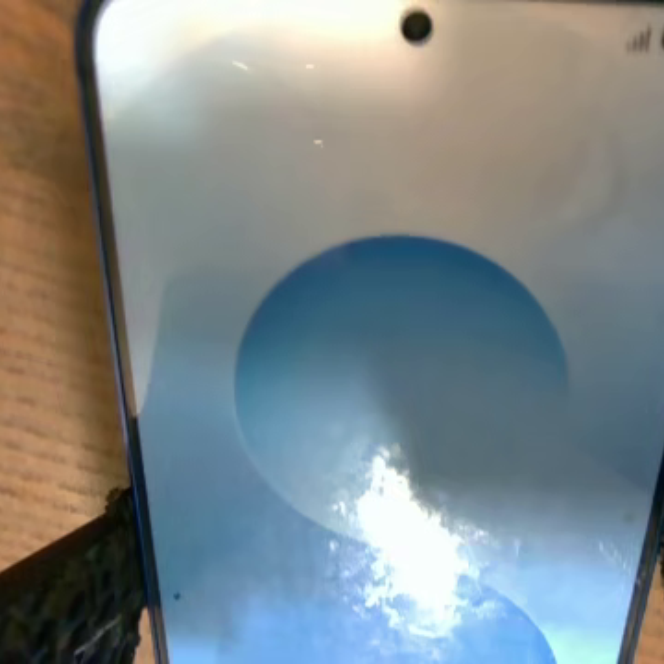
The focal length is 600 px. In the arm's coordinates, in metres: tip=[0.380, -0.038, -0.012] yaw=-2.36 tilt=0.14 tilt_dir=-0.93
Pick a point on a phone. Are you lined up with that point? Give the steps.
Phone: at (415, 181)
Going straight down, the gripper lands at: (408, 545)
Offset right in the image ≈ 0.001 m
Offset up in the image ≈ 0.057 m
Image right, in the arm's axes = (cos(yaw), sin(yaw)) = (cos(-2.36), sin(-2.36)) = (-0.710, -0.704)
Image up, in the arm's axes = (-sin(yaw), cos(yaw)) = (0.704, -0.710)
Move = offset right × image right + offset up × image up = 0.001 × (-0.710, -0.704) + 0.057 × (0.704, -0.710) = (0.039, -0.041) m
Target = tip + move = (0.380, -0.038) + (0.039, -0.041) = (0.419, -0.079) m
Length of the move = √(0.039² + (-0.041)²) = 0.057 m
Lined up (within 0.02 m)? 0.057 ≥ 0.02, so no
